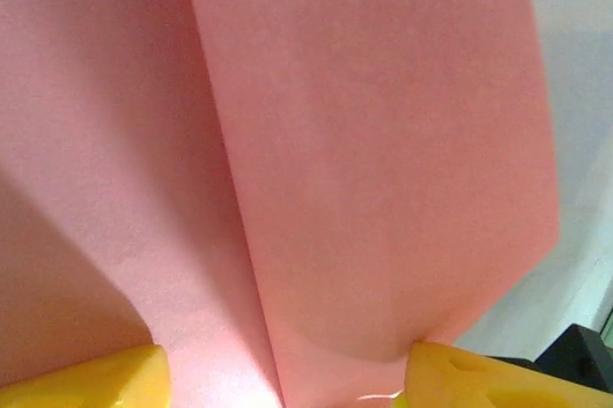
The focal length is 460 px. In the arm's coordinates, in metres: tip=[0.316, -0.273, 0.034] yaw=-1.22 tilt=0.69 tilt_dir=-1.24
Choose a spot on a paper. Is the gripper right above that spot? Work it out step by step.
Paper: at (369, 151)
Going straight down, the gripper lands at: (241, 326)
Gap right in the image ~ 0.030 m
Gap up in the image ~ 0.037 m
Image right, in the arm's axes = (cos(yaw), sin(yaw)) = (cos(-1.22), sin(-1.22)) = (0.344, -0.939)
Image up, in the arm's axes = (-sin(yaw), cos(yaw)) = (0.939, 0.344)
Move = gap right * image right + gap up * image up = 0.030 * (0.344, -0.939) + 0.037 * (0.939, 0.344) = (0.045, -0.015) m
Goal = tip + move = (0.316, -0.273) + (0.045, -0.015) = (0.361, -0.288) m
Distance to move = sqrt(0.045**2 + (-0.015)**2) = 0.047 m
Lined up (within 0.02 m)? 0.047 >= 0.02, so no
